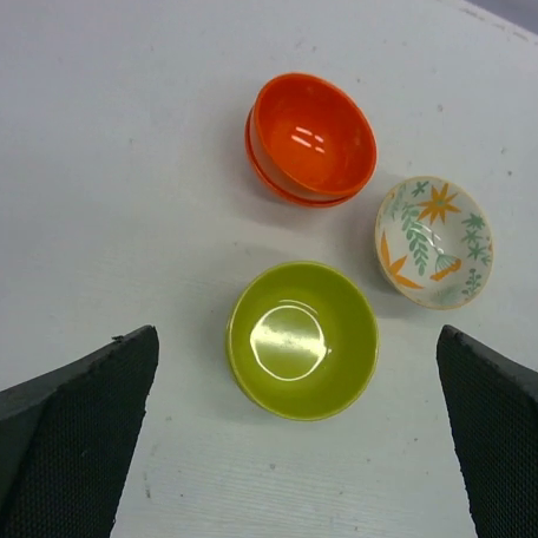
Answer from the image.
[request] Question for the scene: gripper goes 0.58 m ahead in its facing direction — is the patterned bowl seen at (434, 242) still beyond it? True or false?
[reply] false
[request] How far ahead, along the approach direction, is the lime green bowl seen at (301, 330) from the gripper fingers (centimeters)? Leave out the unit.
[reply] 14.0
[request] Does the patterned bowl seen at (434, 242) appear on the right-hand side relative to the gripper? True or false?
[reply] true
